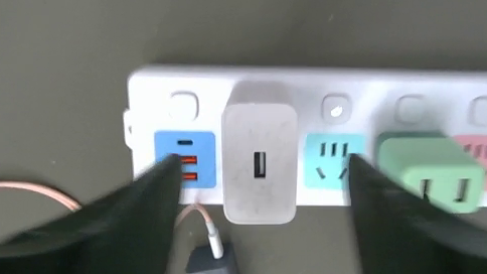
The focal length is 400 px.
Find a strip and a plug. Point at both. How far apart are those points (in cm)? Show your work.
Strip: at (406, 89), depth ~ 21.5 cm
Plug: at (261, 130), depth ~ 16.2 cm
Offset in the image plane ~ 8.0 cm
Depth offset = 21.5 - 16.2 = 5.3 cm
Total distance = sqrt(offset in the image plane**2 + depth offset**2) = sqrt(8.0**2 + 5.3**2) = 9.6 cm
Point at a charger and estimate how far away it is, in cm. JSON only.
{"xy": [261, 166], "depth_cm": 16.7}
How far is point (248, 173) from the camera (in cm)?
16.7
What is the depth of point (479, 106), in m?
0.22
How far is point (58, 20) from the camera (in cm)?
23.1
